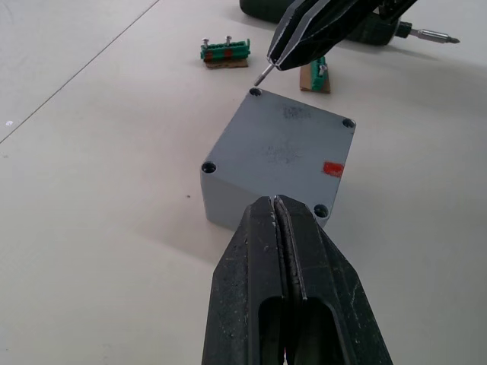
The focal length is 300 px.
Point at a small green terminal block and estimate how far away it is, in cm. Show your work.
Location: (230, 49)
Endpoints: (201, 50), (249, 47)
Size in pixels = sqrt((249 - 201)^2 + (50 - 47)^2) = 48 px
Real size: about 4.6 cm
Distance from the camera = focal length * real size / size in pixels = 300 * 4.6 / 48 = 28.8 cm
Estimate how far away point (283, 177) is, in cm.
15.5
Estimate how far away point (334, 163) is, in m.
0.162
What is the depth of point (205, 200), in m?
0.175
